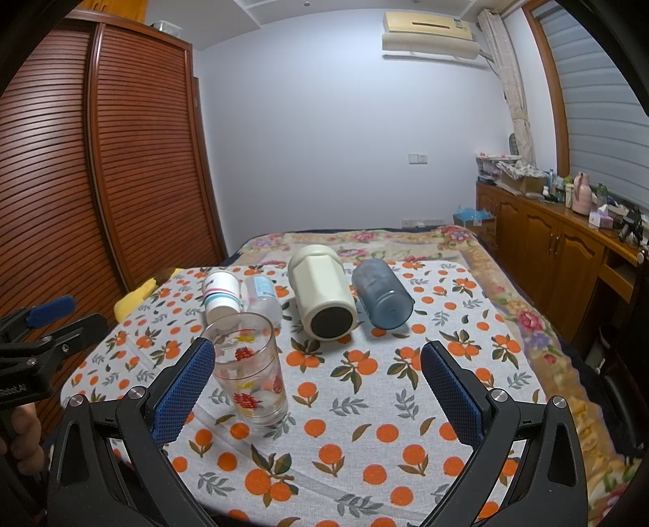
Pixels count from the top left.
Depth to the blue tumbler, please.
A) 30.5 centimetres
B) 21.3 centimetres
A) 30.5 centimetres
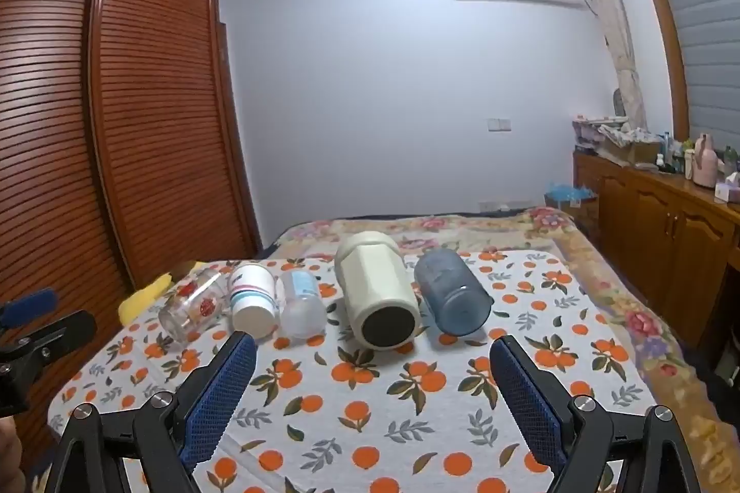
Depth to the blue tumbler, please.
A) 30.6 centimetres
B) 61.4 centimetres
C) 123.1 centimetres
D) 15.2 centimetres
A) 30.6 centimetres
